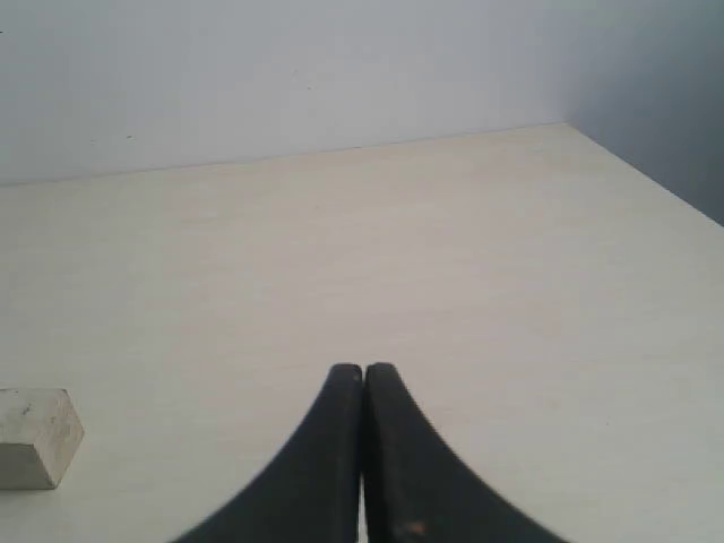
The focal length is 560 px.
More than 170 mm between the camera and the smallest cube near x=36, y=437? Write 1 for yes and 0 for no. 1
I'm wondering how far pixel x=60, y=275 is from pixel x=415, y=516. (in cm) 48.3 cm.
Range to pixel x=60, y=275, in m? 0.473 m.
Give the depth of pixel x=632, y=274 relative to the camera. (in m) 0.452 m.
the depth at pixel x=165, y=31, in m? 0.576 m.
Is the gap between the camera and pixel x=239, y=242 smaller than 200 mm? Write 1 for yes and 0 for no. 0
